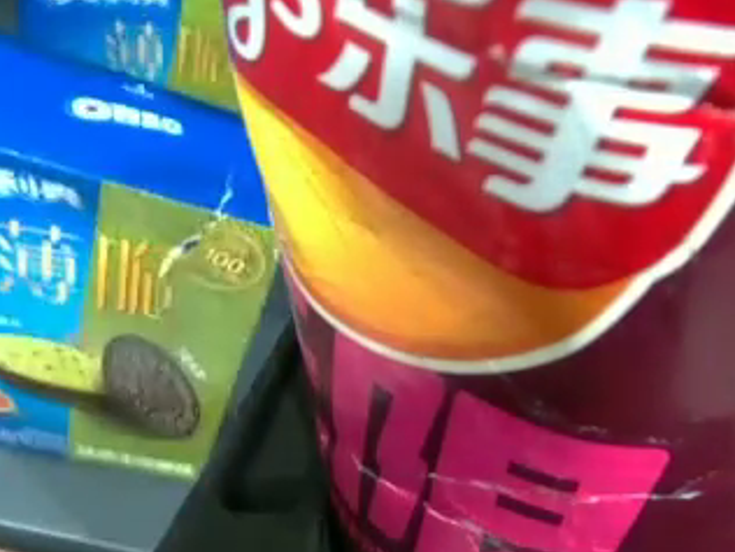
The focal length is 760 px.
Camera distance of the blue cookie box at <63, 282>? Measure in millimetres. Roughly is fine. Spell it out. Two hundred twenty-two millimetres.
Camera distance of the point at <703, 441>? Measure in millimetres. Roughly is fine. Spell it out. Fifty-nine millimetres.
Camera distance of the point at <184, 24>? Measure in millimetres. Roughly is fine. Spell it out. Two hundred eighty-eight millimetres.
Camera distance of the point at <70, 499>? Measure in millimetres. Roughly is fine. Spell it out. Two hundred seventy-five millimetres.
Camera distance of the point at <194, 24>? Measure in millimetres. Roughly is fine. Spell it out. Two hundred eighty-eight millimetres.
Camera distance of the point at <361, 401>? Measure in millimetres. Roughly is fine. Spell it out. Sixty-nine millimetres.
